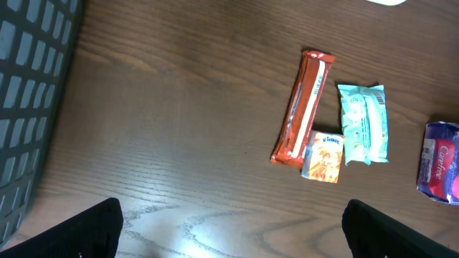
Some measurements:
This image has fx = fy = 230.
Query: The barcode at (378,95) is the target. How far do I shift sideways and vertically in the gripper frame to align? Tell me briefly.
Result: It's 217mm right and 33mm down in the gripper's frame.
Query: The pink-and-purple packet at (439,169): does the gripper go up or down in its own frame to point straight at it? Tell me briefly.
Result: Shift down.
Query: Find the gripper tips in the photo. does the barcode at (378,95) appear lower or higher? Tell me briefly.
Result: The barcode at (378,95) is higher in the photo.
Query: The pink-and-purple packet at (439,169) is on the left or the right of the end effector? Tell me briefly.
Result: Right, I think.
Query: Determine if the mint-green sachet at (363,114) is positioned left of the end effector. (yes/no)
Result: No
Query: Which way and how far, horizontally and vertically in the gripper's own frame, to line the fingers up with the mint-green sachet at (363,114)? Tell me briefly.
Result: Move the gripper 197mm right and 58mm down.
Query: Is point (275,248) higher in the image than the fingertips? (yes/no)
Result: No.
